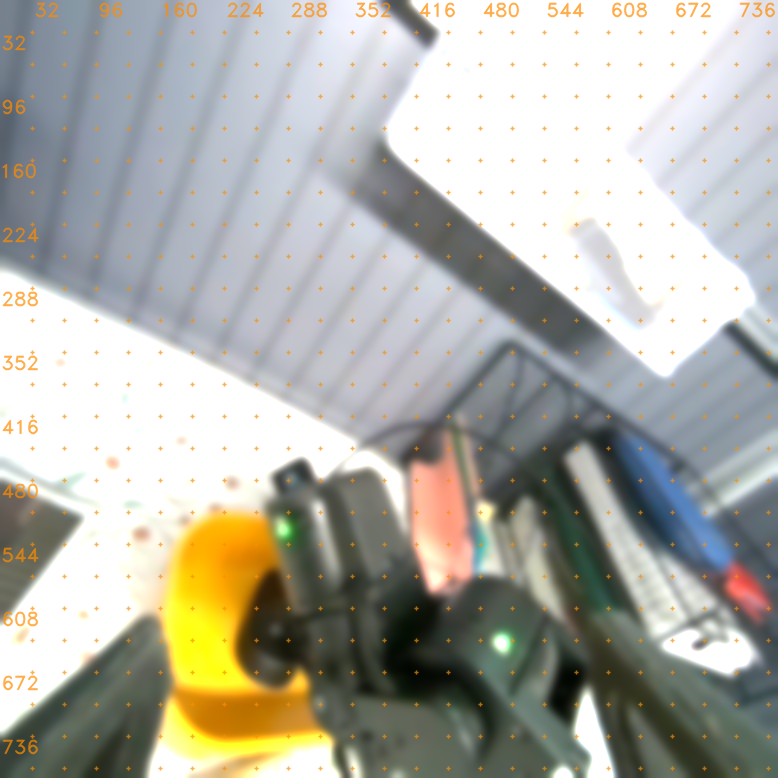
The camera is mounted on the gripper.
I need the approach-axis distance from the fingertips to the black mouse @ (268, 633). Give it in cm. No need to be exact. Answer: 17 centimeters
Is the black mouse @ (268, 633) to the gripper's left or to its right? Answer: left
